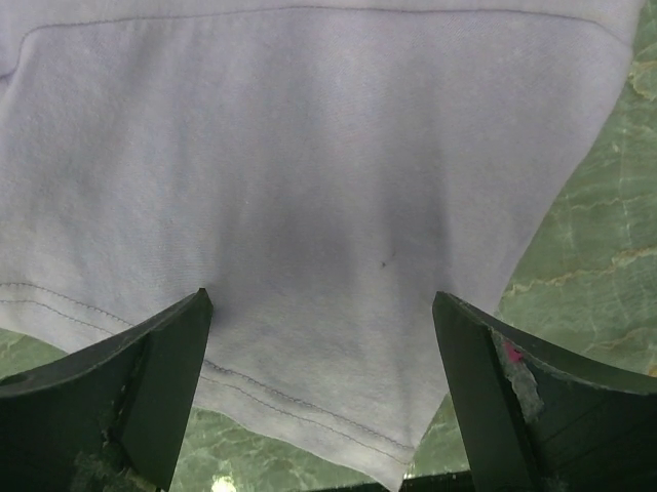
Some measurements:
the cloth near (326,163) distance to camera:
0.15 m
